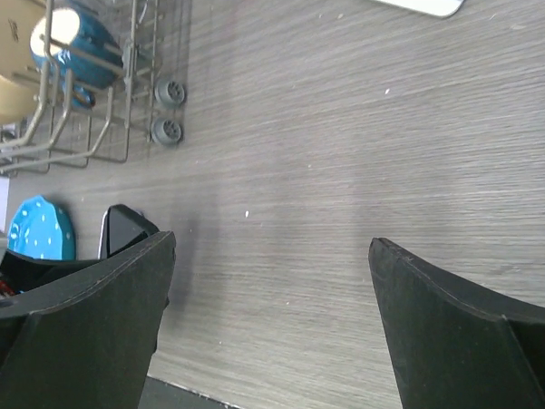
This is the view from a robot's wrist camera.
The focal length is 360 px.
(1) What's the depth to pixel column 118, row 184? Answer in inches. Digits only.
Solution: 19
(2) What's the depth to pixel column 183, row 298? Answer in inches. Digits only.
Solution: 16
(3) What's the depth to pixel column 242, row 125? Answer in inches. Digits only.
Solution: 15
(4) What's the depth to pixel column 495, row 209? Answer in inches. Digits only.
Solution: 9
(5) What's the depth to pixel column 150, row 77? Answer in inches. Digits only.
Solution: 17
